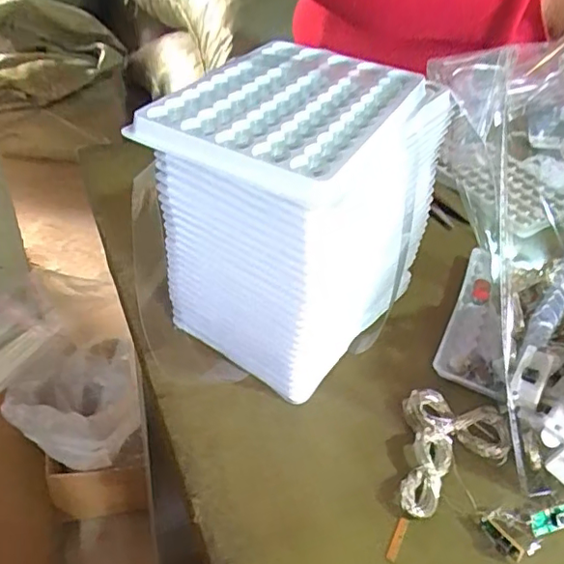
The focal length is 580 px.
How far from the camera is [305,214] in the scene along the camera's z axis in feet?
0.774

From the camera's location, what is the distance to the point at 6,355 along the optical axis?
3.191ft

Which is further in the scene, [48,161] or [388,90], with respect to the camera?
[48,161]

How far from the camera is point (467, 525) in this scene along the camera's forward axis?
265mm

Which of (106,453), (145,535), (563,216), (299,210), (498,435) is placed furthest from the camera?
(145,535)

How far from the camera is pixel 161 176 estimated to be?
0.280m

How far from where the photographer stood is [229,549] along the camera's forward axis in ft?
0.809

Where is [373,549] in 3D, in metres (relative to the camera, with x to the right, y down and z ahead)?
(0.040, 0.117, 0.252)

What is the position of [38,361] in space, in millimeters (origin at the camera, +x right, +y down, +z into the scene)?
(-407, 133, 961)

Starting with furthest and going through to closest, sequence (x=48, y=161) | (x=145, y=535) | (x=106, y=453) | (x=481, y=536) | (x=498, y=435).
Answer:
(x=48, y=161), (x=145, y=535), (x=106, y=453), (x=498, y=435), (x=481, y=536)

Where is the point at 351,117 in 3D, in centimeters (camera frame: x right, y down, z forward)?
(3.1, -7.4, 25.7)

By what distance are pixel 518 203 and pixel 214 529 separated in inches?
15.13

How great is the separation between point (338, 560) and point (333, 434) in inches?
2.56

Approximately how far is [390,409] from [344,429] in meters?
0.030

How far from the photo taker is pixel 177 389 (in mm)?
307

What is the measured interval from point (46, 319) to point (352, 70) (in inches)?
34.08

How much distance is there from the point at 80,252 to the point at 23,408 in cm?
81.6

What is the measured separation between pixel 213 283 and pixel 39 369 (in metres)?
0.760

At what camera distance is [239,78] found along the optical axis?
0.283 meters

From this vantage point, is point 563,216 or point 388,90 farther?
point 563,216

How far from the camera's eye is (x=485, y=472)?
28.9cm

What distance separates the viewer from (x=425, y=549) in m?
0.254

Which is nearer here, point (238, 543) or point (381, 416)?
point (238, 543)
